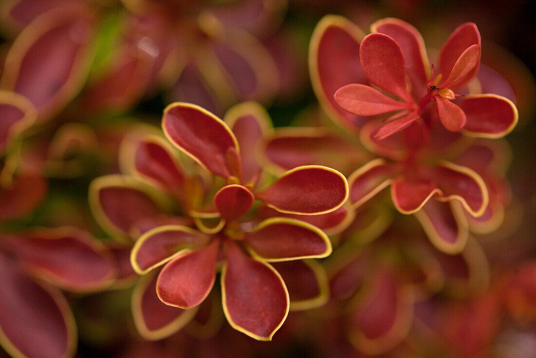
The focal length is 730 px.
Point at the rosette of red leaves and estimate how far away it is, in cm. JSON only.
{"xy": [186, 197], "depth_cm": 13.3}
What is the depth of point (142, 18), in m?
0.168
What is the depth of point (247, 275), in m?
0.120
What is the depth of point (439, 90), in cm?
11.0
